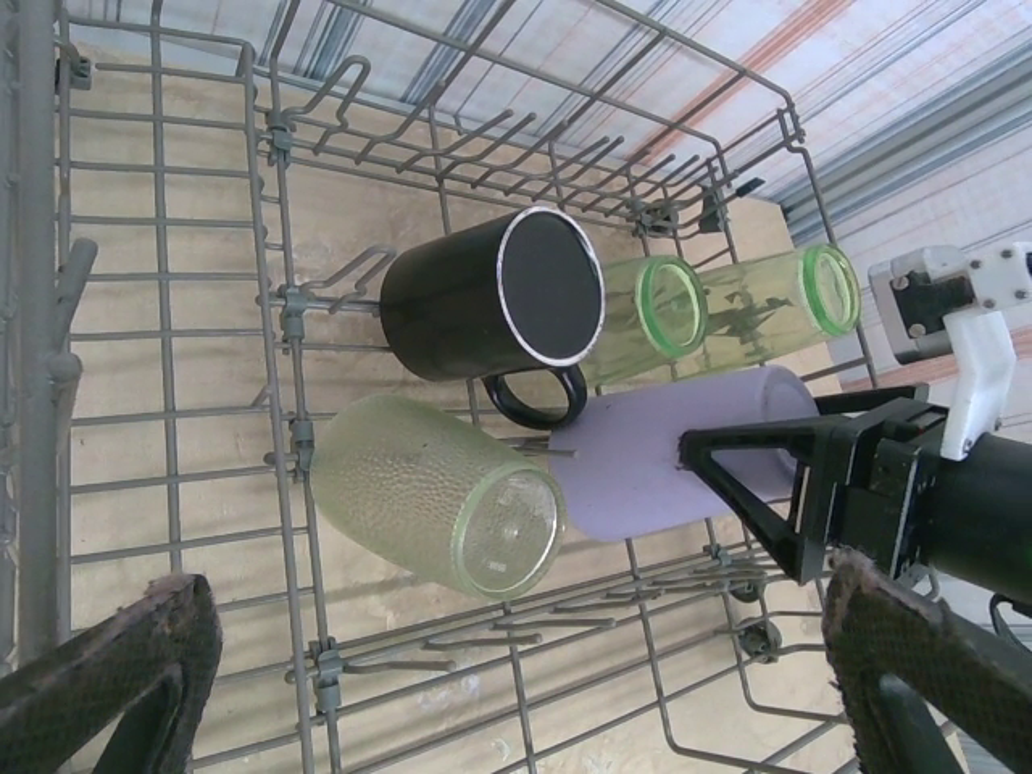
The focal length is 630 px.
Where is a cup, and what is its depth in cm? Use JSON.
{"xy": [421, 487], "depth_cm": 25.2}
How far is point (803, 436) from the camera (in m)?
0.234
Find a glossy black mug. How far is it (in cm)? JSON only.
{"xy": [495, 299], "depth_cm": 28.6}
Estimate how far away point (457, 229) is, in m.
0.472
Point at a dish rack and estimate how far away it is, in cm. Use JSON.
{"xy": [468, 652], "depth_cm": 37.8}
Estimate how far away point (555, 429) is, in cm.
36.4
